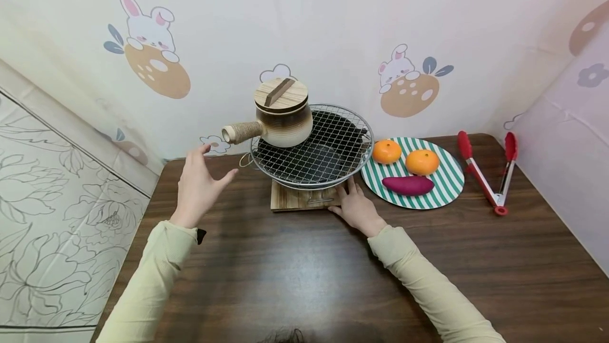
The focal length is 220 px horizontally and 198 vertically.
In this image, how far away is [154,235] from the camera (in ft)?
1.062

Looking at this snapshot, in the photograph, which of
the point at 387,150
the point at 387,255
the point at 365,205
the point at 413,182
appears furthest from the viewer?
the point at 387,150

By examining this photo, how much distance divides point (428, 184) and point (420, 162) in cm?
6.3

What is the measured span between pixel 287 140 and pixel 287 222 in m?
0.234

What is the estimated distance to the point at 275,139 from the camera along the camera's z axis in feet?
1.433

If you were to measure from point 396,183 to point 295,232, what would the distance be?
10.67 inches

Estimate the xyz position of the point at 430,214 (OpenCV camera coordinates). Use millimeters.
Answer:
(309, 108, 515)

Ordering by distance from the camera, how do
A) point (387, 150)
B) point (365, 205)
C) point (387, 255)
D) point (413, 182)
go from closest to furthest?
point (387, 255)
point (365, 205)
point (413, 182)
point (387, 150)

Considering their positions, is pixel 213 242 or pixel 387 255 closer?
pixel 387 255

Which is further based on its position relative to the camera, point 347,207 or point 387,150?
point 387,150

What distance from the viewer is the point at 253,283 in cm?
47.3

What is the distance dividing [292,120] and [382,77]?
260 millimetres

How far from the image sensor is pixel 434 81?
19.91 inches

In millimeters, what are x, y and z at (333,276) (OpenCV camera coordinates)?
(78, 242, 465)

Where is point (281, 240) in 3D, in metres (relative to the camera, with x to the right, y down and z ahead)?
(-0.035, 0.178, 0.521)

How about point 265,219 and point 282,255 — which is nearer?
point 282,255

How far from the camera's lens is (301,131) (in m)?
0.439

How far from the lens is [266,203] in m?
0.582

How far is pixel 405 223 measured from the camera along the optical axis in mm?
509

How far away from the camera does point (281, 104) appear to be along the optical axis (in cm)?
38.2

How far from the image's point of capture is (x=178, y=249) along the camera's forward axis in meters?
0.324

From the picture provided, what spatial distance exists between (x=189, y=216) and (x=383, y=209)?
0.416m

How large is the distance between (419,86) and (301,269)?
533 mm
